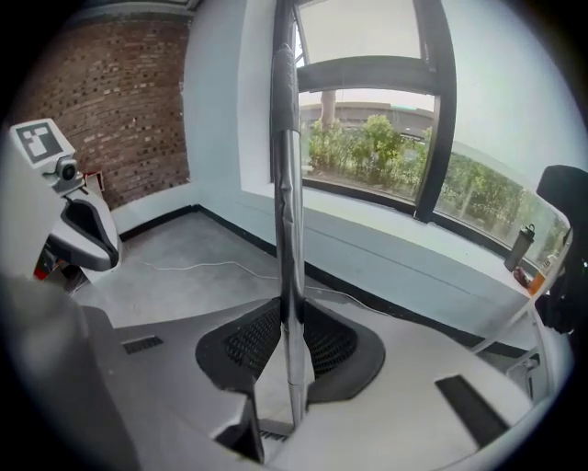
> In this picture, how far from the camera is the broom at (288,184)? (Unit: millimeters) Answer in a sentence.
It's about 93 millimetres away.
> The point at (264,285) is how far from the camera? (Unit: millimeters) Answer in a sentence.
The camera is 666 millimetres from the point at (264,285).
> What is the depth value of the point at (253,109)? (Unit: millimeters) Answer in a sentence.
It's about 614 millimetres away.
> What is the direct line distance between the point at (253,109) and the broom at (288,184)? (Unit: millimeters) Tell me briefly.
Around 872 millimetres.
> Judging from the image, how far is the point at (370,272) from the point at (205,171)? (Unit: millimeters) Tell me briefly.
About 1362 millimetres, straight-line.
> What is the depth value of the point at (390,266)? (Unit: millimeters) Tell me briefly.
Close to 435 millimetres.
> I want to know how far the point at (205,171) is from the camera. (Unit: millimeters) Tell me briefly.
1017 millimetres from the camera.
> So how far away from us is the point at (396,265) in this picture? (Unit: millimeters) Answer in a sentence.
The point at (396,265) sits about 420 millimetres away.
